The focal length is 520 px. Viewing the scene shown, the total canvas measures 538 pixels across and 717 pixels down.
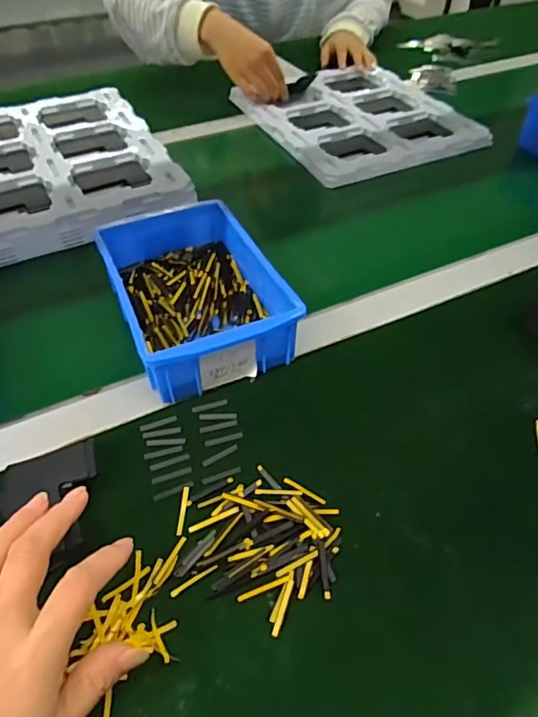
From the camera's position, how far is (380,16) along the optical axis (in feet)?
3.635

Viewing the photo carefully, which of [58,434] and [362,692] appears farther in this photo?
[58,434]

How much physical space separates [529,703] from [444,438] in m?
0.178

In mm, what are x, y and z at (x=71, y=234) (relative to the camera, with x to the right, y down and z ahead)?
(-220, -139, 578)

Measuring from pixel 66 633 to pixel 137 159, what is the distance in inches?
22.77

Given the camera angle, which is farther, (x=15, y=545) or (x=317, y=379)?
(x=317, y=379)

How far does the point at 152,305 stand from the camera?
1.638 feet

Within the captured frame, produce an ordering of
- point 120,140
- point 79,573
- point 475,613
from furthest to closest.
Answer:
point 120,140
point 475,613
point 79,573

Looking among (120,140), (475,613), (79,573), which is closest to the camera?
(79,573)

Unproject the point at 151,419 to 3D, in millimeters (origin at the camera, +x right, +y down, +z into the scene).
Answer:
(-95, 49, 419)

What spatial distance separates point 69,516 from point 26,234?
1.218 ft

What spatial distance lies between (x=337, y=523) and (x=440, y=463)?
9.7 cm

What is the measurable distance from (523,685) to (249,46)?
838mm

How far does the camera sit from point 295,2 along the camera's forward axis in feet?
3.758

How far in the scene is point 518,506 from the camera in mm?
362

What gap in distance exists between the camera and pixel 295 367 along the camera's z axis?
456 mm

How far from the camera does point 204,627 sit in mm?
312

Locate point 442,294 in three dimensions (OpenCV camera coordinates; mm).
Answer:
(180, -66, 537)

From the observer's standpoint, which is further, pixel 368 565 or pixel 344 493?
pixel 344 493

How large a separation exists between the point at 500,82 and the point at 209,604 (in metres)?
2.050

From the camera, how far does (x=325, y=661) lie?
11.82 inches

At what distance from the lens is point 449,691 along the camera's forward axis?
28.9 cm

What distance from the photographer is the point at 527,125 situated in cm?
74.3
